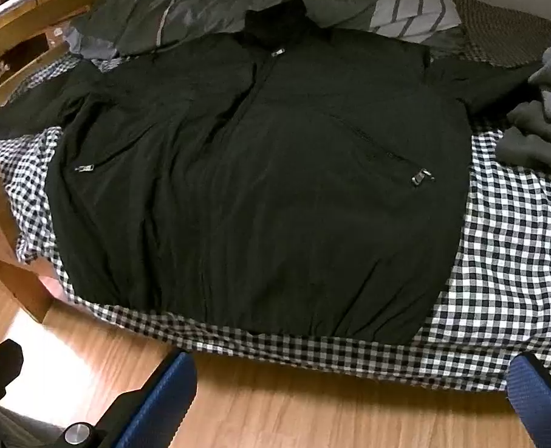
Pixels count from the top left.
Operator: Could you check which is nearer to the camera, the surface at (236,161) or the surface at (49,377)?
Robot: the surface at (236,161)
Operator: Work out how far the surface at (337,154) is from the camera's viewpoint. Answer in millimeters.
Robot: approx. 401 mm
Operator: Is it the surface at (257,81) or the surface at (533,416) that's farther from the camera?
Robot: the surface at (257,81)
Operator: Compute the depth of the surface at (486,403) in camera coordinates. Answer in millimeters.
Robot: approx. 613 mm
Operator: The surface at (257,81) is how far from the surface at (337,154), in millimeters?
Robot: approx. 239 mm
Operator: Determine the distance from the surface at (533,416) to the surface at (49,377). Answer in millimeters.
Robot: approx. 1081 mm
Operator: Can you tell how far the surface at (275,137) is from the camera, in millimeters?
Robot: approx. 425 mm
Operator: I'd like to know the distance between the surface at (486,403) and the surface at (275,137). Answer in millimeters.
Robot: approx. 663 mm
